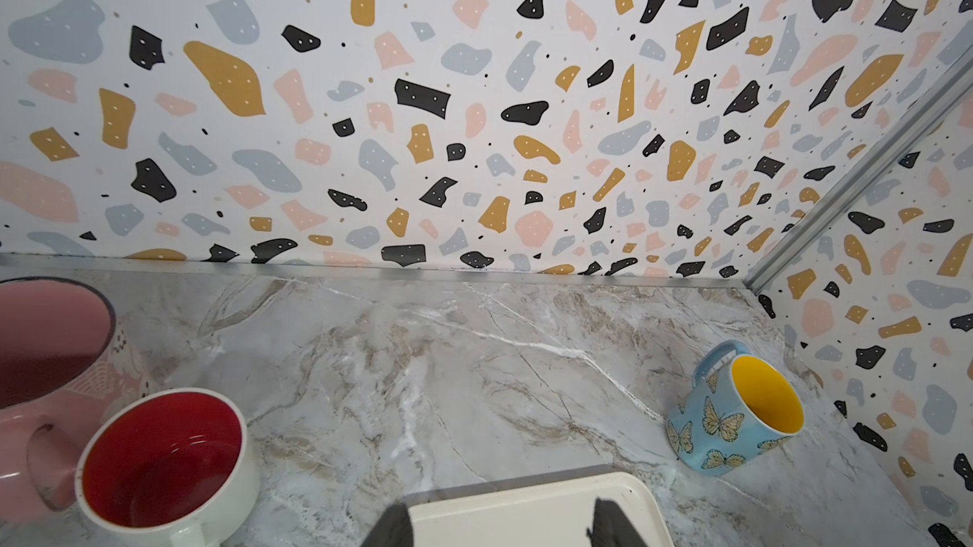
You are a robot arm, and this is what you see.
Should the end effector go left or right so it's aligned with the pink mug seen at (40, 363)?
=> left
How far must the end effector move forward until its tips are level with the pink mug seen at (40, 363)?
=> approximately 0.162 meters
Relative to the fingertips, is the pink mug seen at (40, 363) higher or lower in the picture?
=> higher
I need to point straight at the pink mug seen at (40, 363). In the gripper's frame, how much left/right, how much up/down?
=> left by 0.316 meters; down by 0.074 meters
